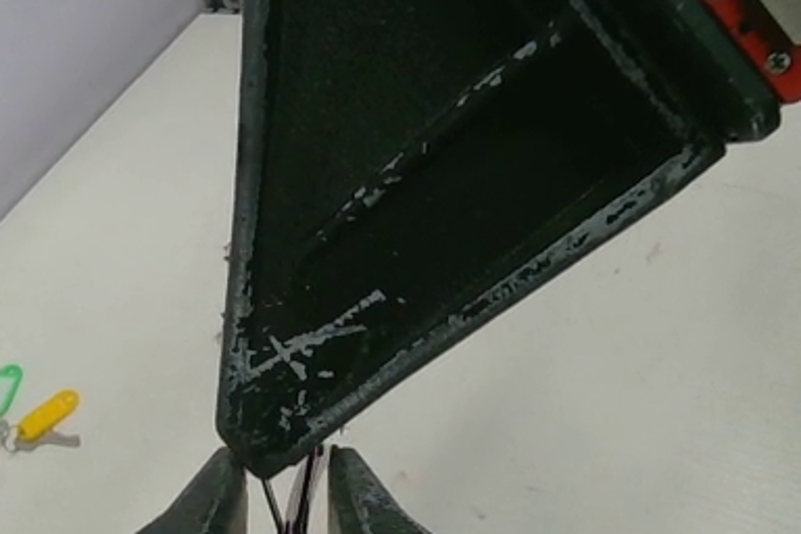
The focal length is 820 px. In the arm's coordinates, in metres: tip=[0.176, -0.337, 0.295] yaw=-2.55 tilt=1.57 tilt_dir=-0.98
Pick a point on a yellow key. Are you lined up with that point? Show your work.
Yellow key: at (61, 407)
Going straight down, the gripper lands at: (291, 463)
Error right in the picture ≈ -0.250 m
Error up in the picture ≈ 0.259 m
Picture right, in the arm's axes = (cos(yaw), sin(yaw)) = (cos(-2.55), sin(-2.55)) = (-0.830, -0.558)
Picture up, in the arm's axes = (-sin(yaw), cos(yaw)) = (0.558, -0.830)
Move = error right × picture right + error up × picture up = -0.250 × (-0.830, -0.558) + 0.259 × (0.558, -0.830) = (0.352, -0.075) m
Target = tip + move = (0.176, -0.337) + (0.352, -0.075) = (0.528, -0.412) m
Length of the move = √(0.352² + (-0.075)²) = 0.360 m
Lined up (within 0.02 m)? 0.360 ≥ 0.02, so no
